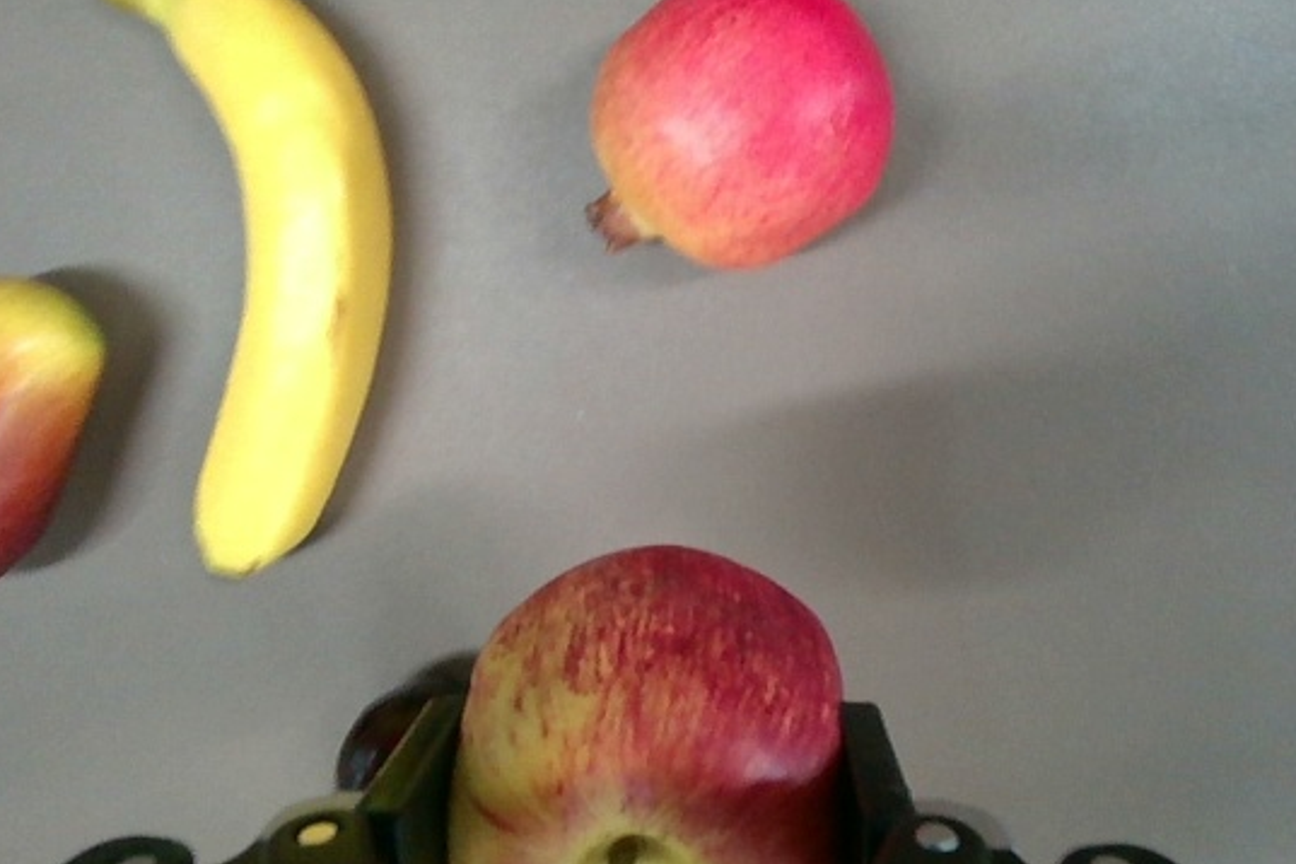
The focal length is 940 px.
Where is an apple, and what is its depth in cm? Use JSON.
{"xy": [645, 783], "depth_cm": 12.7}
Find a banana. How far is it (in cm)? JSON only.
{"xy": [285, 97], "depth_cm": 25.6}
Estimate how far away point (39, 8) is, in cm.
28.9
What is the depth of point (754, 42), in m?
0.217
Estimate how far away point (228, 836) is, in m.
0.350
